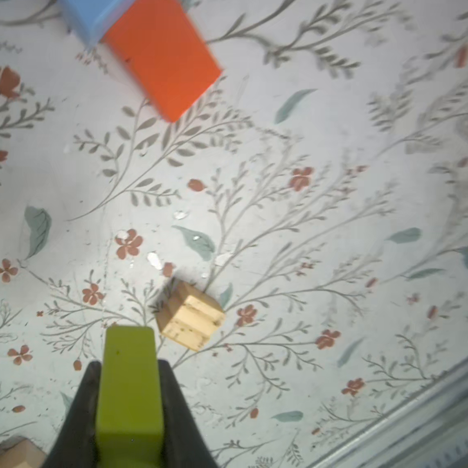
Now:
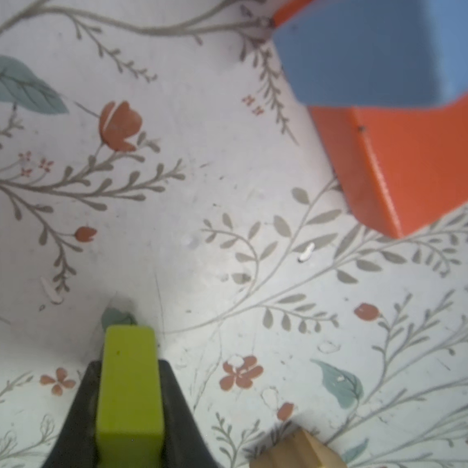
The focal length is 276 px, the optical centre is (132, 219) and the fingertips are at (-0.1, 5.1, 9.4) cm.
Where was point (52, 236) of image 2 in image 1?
out of view
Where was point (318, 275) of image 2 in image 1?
[156, 163]
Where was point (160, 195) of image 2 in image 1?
[42, 122]
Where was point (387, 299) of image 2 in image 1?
[205, 174]
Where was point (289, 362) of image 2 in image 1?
[158, 230]
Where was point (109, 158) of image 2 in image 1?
[5, 103]
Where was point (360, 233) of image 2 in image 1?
[172, 131]
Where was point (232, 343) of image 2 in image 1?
[116, 221]
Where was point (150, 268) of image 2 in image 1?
[48, 173]
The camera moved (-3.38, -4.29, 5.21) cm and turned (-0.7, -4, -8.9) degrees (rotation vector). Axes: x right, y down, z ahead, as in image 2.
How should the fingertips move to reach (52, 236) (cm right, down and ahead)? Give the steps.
In image 1: out of view, so can't triangulate
Depth by eye ≈ 8.3 cm
Right of the camera = (x − centre x) × depth / focal length = (52 − 132) × 8.3 / 276 = -2.4 cm
Down from the camera = (y − centre y) × depth / focal length = (236 − 219) × 8.3 / 276 = 0.5 cm
Offset = (right, down, depth) − fingertips = (-2.4, 0.5, 8.3) − (-0.1, 5.1, 9.4) = (-2.3, -4.6, -1.1) cm
Between the fingers? no
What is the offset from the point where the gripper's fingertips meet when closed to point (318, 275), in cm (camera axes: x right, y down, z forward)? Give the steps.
In image 1: (156, 163)
Lens distortion: small
Without the rotation = (156, 163) rotated by (0.7, 4, 8.9) degrees = (184, 165)
Shift in x = 184 − 318 = -134 px
Pixels from centre = 184 − 132 = 52 px
Depth = (focal length × move right − pixels from centre × move ahead) / shift = (276 × (-3.38) − 52 × 5.21) / (-134) = (-932.88 − 270.92) / (-134) = -1203.8 / (-134) = 9.0 cm
Right of the camera = (x − centre x) × depth / focal length = (318 − 132) × 9.0 / 276 = 6.1 cm
Down from the camera = (y − centre y) × depth / focal length = (275 − 219) × 9.0 / 276 = 1.8 cm
Offset = (right, down, depth) − fingertips = (6.1, 1.8, 9.0) − (-0.1, 5.1, 9.4) = (6.2, -3.3, -0.4) cm
Between the fingers? no
